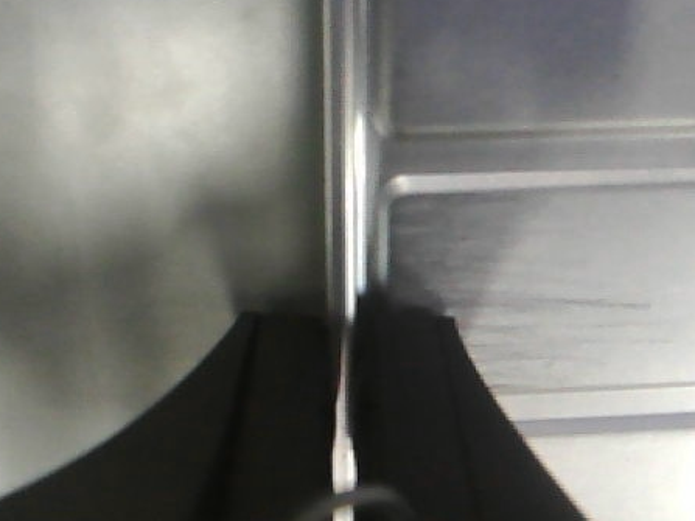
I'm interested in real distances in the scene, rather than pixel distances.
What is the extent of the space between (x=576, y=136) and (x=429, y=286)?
34 millimetres

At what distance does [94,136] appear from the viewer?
119 millimetres

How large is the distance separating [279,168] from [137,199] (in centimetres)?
2.3

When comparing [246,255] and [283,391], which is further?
[246,255]

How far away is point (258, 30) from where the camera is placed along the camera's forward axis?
0.374 feet

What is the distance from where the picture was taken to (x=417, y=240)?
12.1cm

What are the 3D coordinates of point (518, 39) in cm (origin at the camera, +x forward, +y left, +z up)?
(11.5, -2.6, 3.3)

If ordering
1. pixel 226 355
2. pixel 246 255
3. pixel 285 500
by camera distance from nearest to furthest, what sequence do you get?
pixel 285 500, pixel 226 355, pixel 246 255

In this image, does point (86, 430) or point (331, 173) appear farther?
point (86, 430)

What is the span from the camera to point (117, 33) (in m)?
0.113

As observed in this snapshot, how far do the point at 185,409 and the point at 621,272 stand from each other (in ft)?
0.264

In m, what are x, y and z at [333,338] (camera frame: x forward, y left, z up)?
(0.112, 0.002, -0.011)

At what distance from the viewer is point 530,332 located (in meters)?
0.135

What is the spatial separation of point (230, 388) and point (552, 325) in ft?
0.214

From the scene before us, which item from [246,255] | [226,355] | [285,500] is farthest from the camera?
[246,255]

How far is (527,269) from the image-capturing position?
0.130 meters

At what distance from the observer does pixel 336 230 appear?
111 millimetres

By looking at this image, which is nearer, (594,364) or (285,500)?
(285,500)

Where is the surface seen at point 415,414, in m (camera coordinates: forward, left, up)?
(0.090, -0.008, -0.018)

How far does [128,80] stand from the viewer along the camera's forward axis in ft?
0.379

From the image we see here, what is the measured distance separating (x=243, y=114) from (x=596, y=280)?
0.066m

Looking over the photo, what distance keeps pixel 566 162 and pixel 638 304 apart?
30 mm

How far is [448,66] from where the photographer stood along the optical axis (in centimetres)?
11.5
